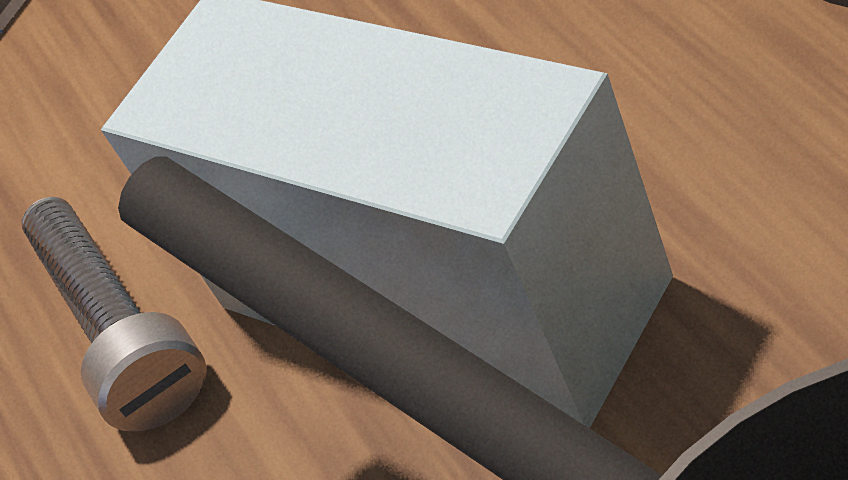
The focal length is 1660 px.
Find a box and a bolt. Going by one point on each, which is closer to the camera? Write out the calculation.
Box: pixel (421, 179), depth ≈ 45.5 cm
Bolt: pixel (127, 343), depth ≈ 53.3 cm
Depths: 45.5 < 53.3
Closer: box
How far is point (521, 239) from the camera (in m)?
0.441
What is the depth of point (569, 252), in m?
0.466
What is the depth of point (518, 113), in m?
0.459
